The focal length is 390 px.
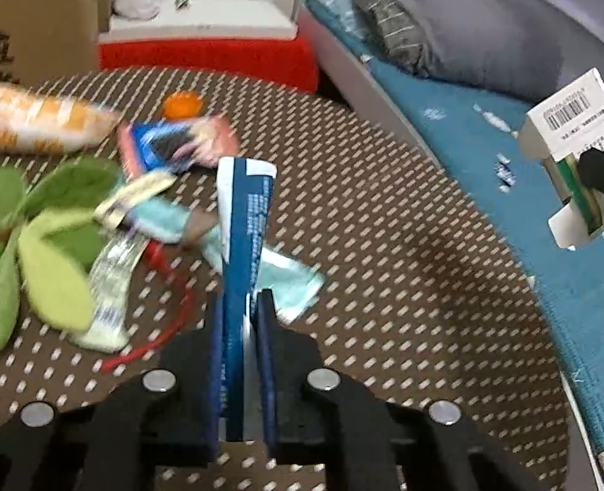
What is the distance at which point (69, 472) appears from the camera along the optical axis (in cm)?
5.5

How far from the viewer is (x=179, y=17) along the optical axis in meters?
1.11

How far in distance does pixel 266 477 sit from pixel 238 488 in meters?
0.01

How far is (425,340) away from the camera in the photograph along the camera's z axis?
23.2 cm

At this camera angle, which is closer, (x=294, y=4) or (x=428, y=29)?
(x=428, y=29)

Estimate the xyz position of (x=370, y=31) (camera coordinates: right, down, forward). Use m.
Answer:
(0.254, -0.698, 1.162)

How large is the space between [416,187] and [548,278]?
1.947 feet

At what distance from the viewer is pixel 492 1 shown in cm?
110.3

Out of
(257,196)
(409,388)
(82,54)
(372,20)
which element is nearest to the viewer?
(257,196)

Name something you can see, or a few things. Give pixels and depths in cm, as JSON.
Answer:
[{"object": "tall corrugated cardboard box", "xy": [2, 14], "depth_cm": 51.7}, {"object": "silvery sachet", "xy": [111, 283], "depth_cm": 19.3}, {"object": "small round orange cap", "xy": [183, 105], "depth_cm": 29.2}, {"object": "glossy blue-and-pink foil packet", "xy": [178, 145], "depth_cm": 25.8}, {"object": "limp teal wrapper", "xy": [284, 283], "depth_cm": 22.3}, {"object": "round bench", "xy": [393, 264], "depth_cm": 26.3}]

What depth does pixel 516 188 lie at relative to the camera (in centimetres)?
88.6

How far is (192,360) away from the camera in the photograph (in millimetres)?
83

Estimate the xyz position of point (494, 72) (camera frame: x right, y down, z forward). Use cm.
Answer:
(69.4, -56.4, 115.2)

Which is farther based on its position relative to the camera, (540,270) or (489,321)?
(540,270)

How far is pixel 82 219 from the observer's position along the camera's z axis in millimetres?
210

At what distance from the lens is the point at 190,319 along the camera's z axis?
20.3 centimetres

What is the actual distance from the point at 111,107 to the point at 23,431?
0.31 m

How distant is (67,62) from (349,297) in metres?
0.82
